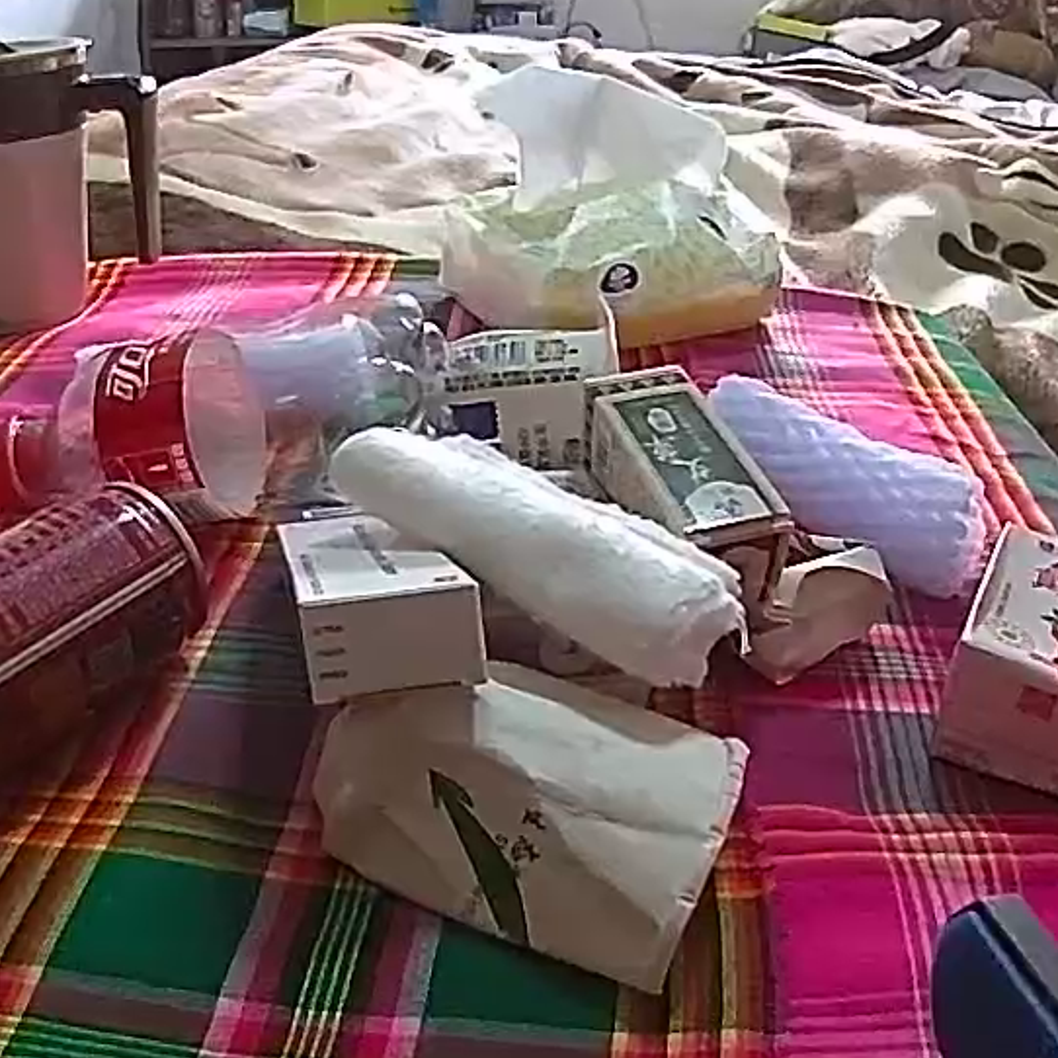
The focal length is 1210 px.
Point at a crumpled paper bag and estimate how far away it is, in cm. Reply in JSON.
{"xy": [531, 814], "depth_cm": 23.0}
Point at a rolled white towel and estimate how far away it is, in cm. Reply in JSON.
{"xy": [541, 539], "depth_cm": 26.0}
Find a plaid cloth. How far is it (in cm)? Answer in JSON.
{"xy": [266, 1049], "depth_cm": 20.8}
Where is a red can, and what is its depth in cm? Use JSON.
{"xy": [22, 637], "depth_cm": 25.8}
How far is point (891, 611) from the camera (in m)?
0.339
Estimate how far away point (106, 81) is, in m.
0.505
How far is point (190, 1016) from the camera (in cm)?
21.4
